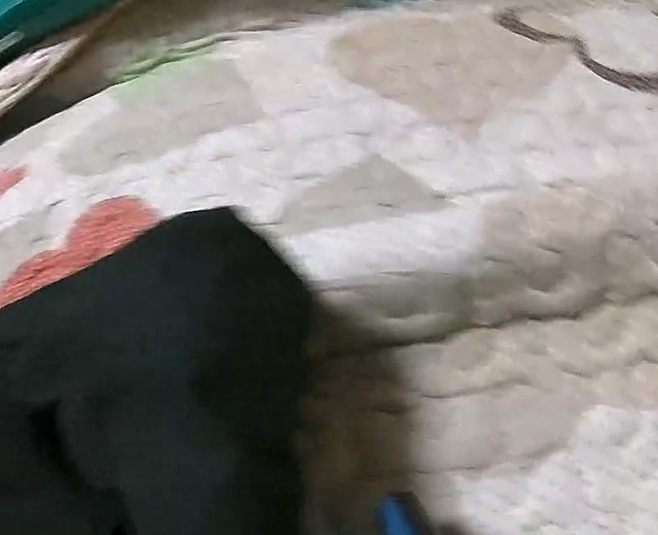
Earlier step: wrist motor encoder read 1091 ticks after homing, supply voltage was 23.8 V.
Operator: How far off is the spot at pixel 564,115 from the spot at pixel 240,170? (in mm)
Robot: approximately 150 mm
Operator: Depth to the pants at 181,362, please. (in mm)
Robot: approximately 115 mm
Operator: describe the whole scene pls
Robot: A rumpled, light quilted cover with beige and grey patches and a red heart-like shape fills most of the view. Dark cloth covers the lower left, and a small blue and black object pokes in at the bottom edge. There's something teal in the top left corner, and the image is a bit blurry.
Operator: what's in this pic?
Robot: A piece of black fabric lying on a pale quilted cover with beige, grey and red shapes on it.
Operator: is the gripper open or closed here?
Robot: Can't tell, the jaws aren't clearly visible in this frame.
Operator: I'm trying to tell which is farther from the camera, the spot at pixel 229,86 or the spot at pixel 348,472.
Robot: the spot at pixel 229,86
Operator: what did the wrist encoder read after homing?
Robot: It read 1091 ticks.
Operator: What's the as-the-crow-flies distance from the spot at pixel 606,305 to the pants at 181,362? (in mm)
Robot: approximately 134 mm
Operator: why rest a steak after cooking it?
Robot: Resting lets the juices settle so less runs out when you cut it.
